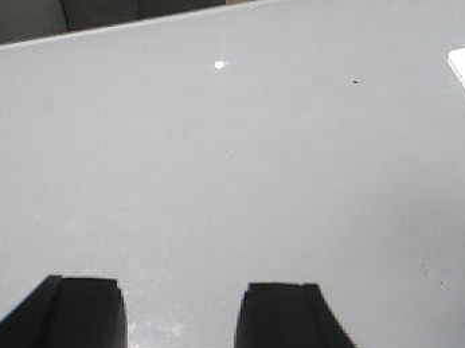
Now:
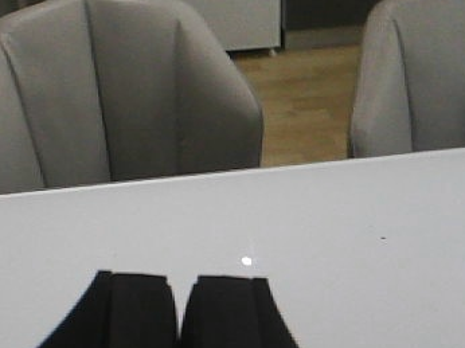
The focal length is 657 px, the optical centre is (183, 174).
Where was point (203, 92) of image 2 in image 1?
out of view
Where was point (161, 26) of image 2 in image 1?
out of view
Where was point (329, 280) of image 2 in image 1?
[300, 134]
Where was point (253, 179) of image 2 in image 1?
[217, 20]
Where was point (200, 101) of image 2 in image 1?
out of view
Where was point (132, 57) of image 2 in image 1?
out of view
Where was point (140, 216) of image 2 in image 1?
[97, 73]
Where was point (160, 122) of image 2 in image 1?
out of view
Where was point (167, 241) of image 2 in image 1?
[128, 100]
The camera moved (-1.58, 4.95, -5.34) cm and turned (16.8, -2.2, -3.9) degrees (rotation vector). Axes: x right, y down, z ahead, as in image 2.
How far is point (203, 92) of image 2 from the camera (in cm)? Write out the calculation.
Same point in image 1: out of view, so can't triangulate
Estimated depth ≈ 108.1 cm
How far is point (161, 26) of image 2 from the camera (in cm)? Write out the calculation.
Same point in image 1: out of view, so can't triangulate
Estimated depth ≈ 110.2 cm
